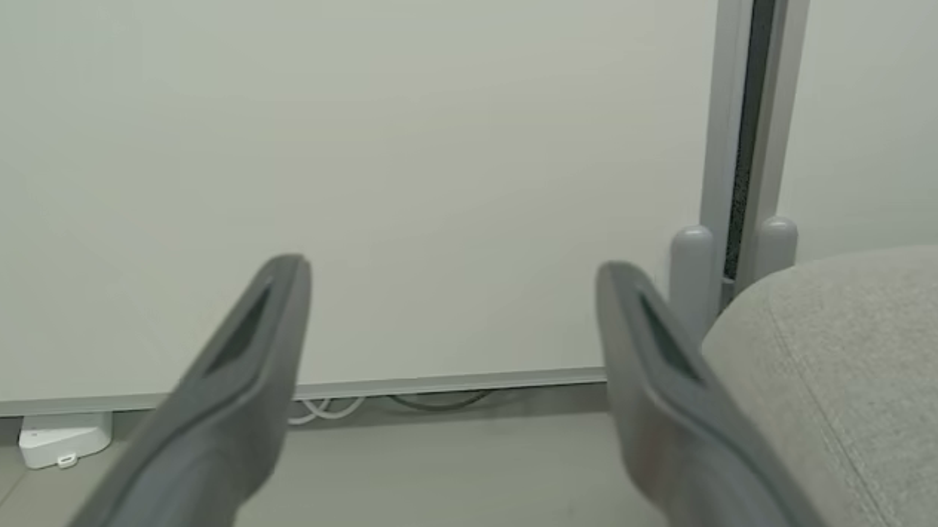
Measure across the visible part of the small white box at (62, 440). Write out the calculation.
Real span ~ 9.6 cm
Opposite edges: (19, 443), (109, 437)
Span in the image = sqrt((109 - 19)**2 + (443 - 437)**2) = 90 px
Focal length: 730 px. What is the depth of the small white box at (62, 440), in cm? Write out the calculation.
Depth = focal length * real span / span in the image = 730 * 9.6 / 90 = 77.9 cm
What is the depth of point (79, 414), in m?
0.828
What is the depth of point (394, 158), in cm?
66.2
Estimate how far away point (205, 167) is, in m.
0.665
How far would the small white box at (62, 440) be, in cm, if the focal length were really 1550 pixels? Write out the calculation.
Depth = focal length * real span / span in the image = 1550 * 9.6 / 90 = 165.3 cm
